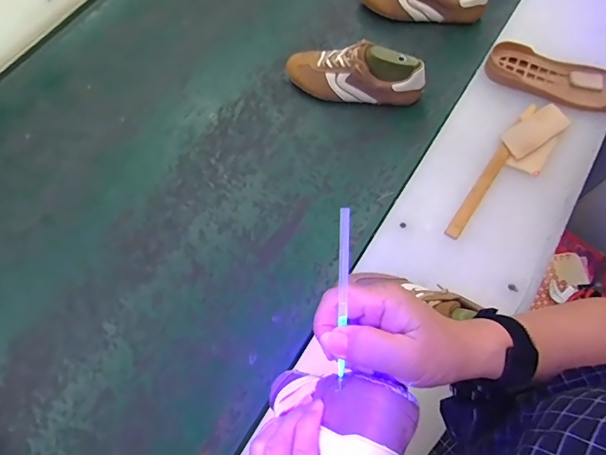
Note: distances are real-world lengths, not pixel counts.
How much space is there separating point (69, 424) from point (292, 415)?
19.41 inches

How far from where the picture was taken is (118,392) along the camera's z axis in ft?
2.117

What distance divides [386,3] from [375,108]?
25.8 cm

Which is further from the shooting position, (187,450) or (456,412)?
(187,450)

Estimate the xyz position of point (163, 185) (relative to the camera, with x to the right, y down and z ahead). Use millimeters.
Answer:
(-251, -77, 788)

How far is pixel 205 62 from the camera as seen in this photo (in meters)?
0.920

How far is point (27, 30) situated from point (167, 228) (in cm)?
58.7

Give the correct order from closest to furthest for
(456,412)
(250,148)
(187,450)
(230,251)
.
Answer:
(456,412) → (187,450) → (230,251) → (250,148)

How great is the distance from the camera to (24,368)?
26.79 inches

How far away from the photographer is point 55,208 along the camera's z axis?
0.794m

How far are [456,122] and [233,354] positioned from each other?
51.9 cm

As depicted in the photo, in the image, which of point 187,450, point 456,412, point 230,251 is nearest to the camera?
point 456,412

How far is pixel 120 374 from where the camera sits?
0.657 meters

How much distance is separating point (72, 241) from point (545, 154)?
0.825 metres

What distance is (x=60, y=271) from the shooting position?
2.432 ft

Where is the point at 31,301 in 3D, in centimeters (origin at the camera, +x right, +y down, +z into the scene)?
(-43.7, 12.0, 72.2)

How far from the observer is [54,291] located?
28.61 inches

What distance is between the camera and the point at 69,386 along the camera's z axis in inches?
25.93

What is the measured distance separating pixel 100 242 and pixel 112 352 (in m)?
0.194

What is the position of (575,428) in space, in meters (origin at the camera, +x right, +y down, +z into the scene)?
(0.170, 0.125, 0.245)

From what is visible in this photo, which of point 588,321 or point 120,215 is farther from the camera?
point 120,215

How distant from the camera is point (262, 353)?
25.05 inches
